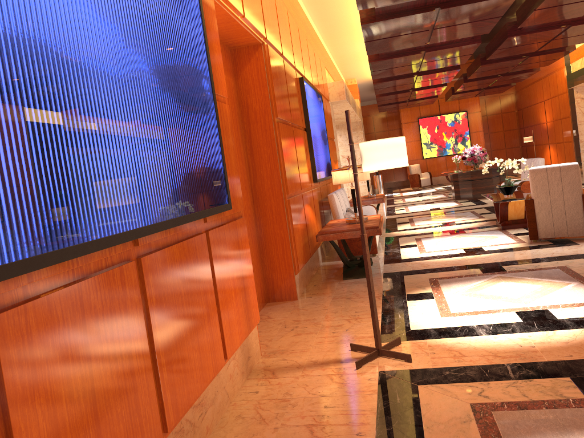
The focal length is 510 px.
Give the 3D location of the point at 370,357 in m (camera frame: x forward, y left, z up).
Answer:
(3.33, -0.52, -1.05)

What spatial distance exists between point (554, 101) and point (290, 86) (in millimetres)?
14826

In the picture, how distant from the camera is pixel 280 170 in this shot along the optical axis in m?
5.17

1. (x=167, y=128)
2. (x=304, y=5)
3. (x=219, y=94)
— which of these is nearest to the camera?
(x=167, y=128)

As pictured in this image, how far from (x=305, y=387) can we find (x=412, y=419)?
759 mm

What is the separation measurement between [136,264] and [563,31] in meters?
10.3

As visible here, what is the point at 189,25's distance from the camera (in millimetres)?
2842

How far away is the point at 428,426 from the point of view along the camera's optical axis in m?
2.43

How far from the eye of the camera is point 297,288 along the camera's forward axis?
5291 millimetres

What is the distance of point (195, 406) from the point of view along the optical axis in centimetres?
253

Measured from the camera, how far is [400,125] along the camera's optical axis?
77.3ft

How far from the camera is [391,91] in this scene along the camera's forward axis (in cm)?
1485

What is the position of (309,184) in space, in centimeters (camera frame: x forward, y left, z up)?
(664, -24, 19)

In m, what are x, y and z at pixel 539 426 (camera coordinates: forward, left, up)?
(2.30, -1.13, -1.04)

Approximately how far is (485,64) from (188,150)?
11.6m

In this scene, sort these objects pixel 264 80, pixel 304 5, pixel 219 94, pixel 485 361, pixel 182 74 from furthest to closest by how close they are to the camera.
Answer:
pixel 304 5 → pixel 264 80 → pixel 219 94 → pixel 485 361 → pixel 182 74

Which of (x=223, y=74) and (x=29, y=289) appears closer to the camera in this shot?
(x=29, y=289)

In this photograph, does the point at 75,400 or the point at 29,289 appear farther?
the point at 75,400

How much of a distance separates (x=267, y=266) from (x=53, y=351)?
148 inches

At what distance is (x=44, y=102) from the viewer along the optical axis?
1539 millimetres

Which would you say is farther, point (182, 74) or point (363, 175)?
point (363, 175)

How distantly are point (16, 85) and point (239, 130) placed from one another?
144 inches

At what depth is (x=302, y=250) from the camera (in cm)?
556
